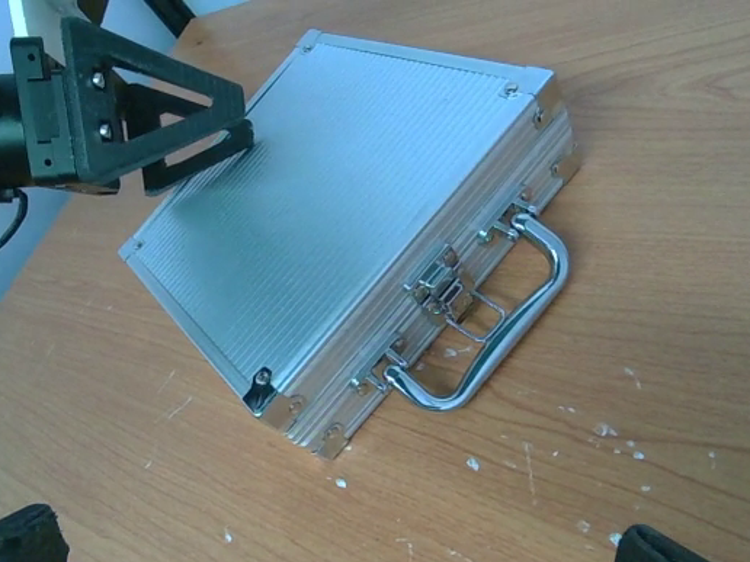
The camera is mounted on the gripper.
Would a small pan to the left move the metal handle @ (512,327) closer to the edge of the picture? yes
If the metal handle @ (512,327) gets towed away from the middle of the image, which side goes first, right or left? right
